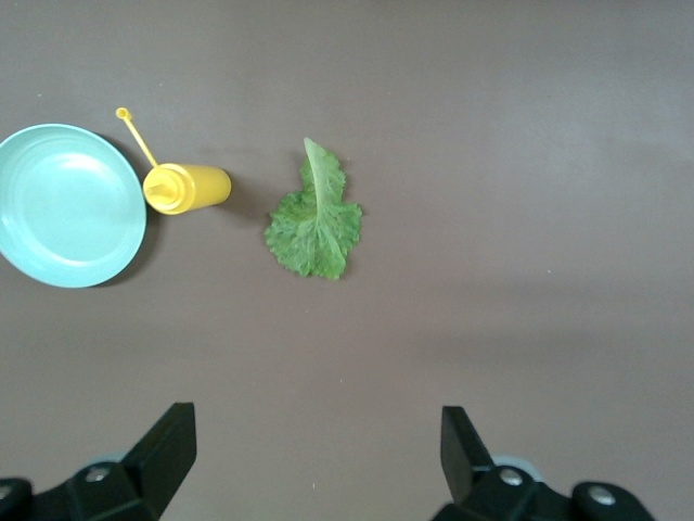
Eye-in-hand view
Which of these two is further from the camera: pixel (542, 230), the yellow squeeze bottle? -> Pixel (542, 230) is the farther one.
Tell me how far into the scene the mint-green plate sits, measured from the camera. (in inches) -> I'd say 20.6 inches.
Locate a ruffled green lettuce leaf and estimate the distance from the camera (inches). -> (315, 217), 20.4 inches
